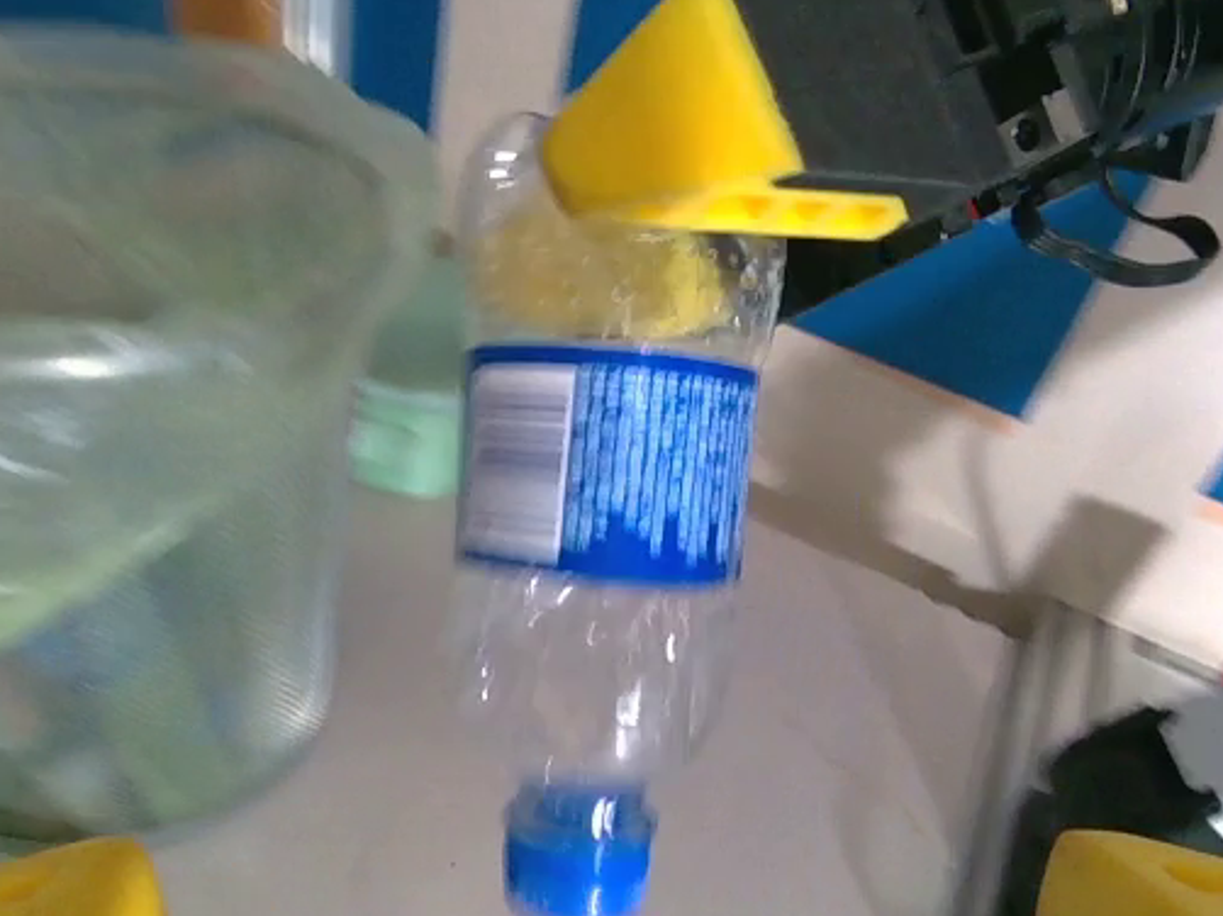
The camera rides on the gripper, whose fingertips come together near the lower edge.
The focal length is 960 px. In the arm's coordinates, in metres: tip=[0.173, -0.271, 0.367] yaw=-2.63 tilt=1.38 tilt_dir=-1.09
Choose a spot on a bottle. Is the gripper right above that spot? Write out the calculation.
Bottle: pixel (622, 337)
Going straight down, the gripper lands: below the picture
Error right in the picture ≈ 0.002 m
Error up in the picture ≈ 0.098 m
Picture right, in the arm's axes = (cos(yaw), sin(yaw)) = (cos(-2.63), sin(-2.63)) = (-0.872, -0.490)
Picture up, in the arm's axes = (-sin(yaw), cos(yaw)) = (0.490, -0.872)
Move = error right · picture right + error up · picture up = 0.002 · (-0.872, -0.490) + 0.098 · (0.490, -0.872) = (0.046, -0.086) m
Target = tip + move = (0.173, -0.271) + (0.046, -0.086) = (0.219, -0.357) m
Distance to move = √(0.046² + (-0.086)²) = 0.098 m
Lined up (within 0.02 m)? 0.098 ≥ 0.02, so no
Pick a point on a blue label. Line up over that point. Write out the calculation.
Blue label: pixel (607, 456)
Going straight down, the gripper lands: below the picture
Error right in the picture ≈ 0.002 m
Error up in the picture ≈ 0.088 m
Picture right, in the arm's axes = (cos(yaw), sin(yaw)) = (cos(-2.63), sin(-2.63)) = (-0.872, -0.490)
Picture up, in the arm's axes = (-sin(yaw), cos(yaw)) = (0.490, -0.872)
Move = error right · picture right + error up · picture up = 0.002 · (-0.872, -0.490) + 0.088 · (0.490, -0.872) = (0.041, -0.078) m
Target = tip + move = (0.173, -0.271) + (0.041, -0.078) = (0.214, -0.349) m
Distance to move = √(0.041² + (-0.078)²) = 0.088 m
Lined up before moving (within 0.02 m)? 0.088 ≥ 0.02, so no
